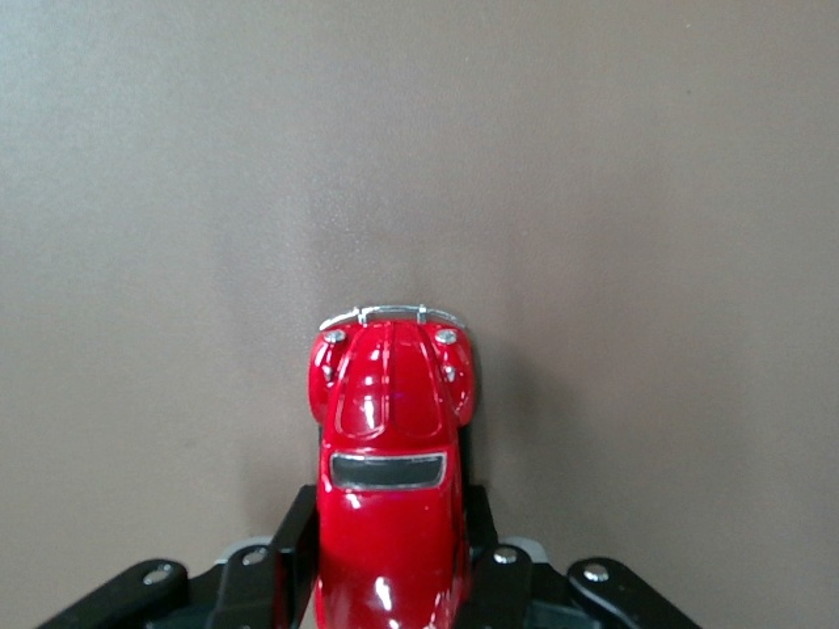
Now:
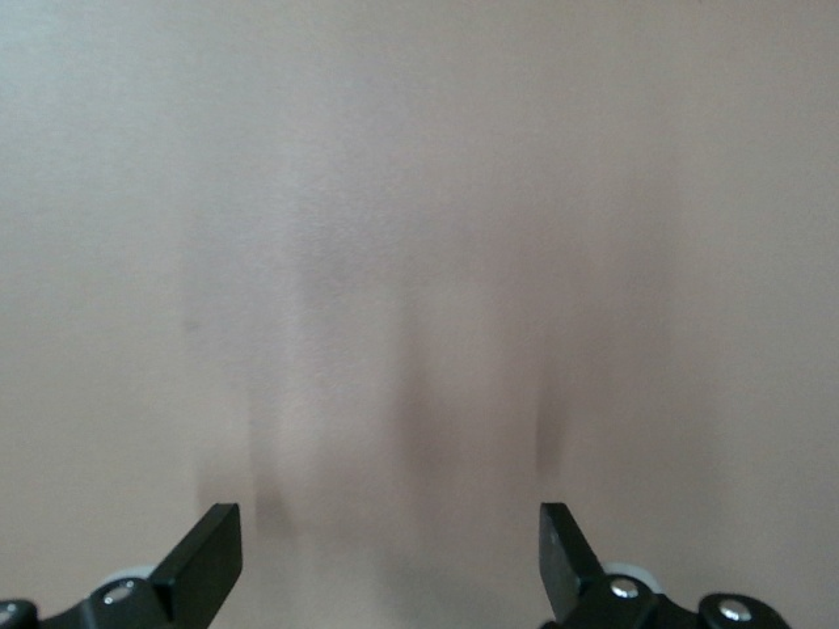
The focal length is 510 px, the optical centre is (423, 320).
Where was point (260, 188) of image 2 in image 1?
[251, 301]
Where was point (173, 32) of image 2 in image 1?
[158, 148]
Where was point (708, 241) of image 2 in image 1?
[707, 338]
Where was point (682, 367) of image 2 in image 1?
[684, 466]
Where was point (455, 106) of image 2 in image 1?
[444, 211]
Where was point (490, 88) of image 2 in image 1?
[479, 191]
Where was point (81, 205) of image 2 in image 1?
[77, 323]
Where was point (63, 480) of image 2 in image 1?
[72, 594]
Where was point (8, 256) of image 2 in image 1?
[8, 376]
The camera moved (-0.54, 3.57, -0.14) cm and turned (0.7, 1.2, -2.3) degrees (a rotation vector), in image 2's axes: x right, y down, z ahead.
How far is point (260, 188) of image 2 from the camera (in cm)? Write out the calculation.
In image 1: (251, 301)
Lens distortion: small
Without the rotation = (251, 301) rotated by (-0.7, -1.2, 2.3) degrees = (240, 300)
Parallax in y = 300 - 188 = 112 px
Pixels from centre = 300 - 320 = -20 px
Depth = (focal length · move down - pixels from centre · move ahead) / parallax = (510 · 3.57 - (-20) · (-0.14)) / 112 = (1820.7 - 2.8) / 112 = 1817.9 / 112 = 16.2 cm
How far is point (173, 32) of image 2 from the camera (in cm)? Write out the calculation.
In image 1: (158, 148)
Lens distortion: small
Without the rotation = (158, 148) rotated by (-0.7, -1.2, 2.3) degrees = (153, 142)
Parallax in y = 142 - 32 = 110 px
Pixels from centre = 142 - 320 = -178 px
Depth = (focal length · move down - pixels from centre · move ahead) / parallax = (510 · 3.57 - (-178) · (-0.14)) / 110 = (1820.7 - 24.92) / 110 = 1795.78 / 110 = 16.3 cm
